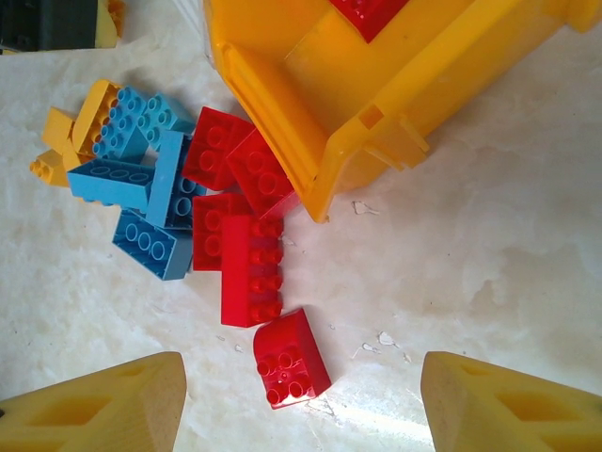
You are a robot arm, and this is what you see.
How wide does the hand have to open to take the small red lego at (292, 367) (cm)? Just the number.
=> 3.6
Let me know the depth of the small red lego at (292, 367). [cm] Just the number.
=> 20.4
